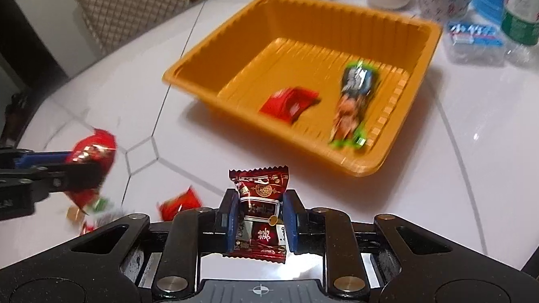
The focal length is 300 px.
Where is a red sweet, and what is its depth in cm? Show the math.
Location: (286, 104)
Edge pixels: (278, 91), (299, 114)
Span in the image = sqrt((299 - 278)^2 + (114 - 91)^2) = 31 px
Real span: about 3.6 cm
Distance = focal length * real span / span in the image = 300 * 3.6 / 31 = 34.8 cm
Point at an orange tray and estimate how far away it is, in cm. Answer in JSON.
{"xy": [280, 42], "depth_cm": 45.2}
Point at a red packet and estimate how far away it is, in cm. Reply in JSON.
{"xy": [98, 146], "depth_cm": 19.3}
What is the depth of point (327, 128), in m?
0.324
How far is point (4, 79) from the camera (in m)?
2.254
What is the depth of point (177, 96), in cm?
44.1
